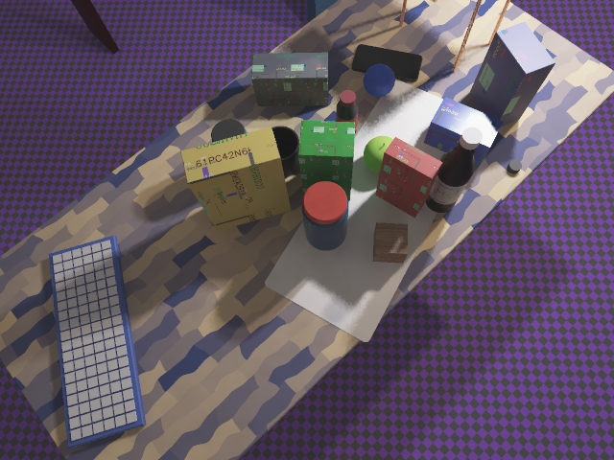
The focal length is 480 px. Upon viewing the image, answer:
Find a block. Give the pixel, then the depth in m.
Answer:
(390, 242), 0.851 m

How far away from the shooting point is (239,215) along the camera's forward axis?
0.897 metres

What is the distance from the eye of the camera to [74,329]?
33.98 inches

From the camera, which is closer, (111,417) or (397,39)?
(111,417)

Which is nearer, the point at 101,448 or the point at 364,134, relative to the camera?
the point at 101,448

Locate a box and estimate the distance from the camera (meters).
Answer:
(238,178), 0.771 meters

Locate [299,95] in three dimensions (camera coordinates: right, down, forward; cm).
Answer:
(-1.5, -28.2, 99.7)

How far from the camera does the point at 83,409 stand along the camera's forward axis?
2.666 feet

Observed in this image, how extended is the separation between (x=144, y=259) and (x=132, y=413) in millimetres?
280

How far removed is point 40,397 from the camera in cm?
84.0

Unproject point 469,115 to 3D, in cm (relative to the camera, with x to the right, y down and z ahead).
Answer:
(31.2, -22.0, 91.4)

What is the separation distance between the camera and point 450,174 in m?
0.795

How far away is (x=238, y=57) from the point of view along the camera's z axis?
2.132 meters

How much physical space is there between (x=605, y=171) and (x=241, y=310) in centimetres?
165.2

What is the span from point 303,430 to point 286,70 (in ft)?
3.805

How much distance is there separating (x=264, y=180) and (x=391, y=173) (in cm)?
22.4

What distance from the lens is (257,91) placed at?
987 millimetres

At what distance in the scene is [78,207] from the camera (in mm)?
969
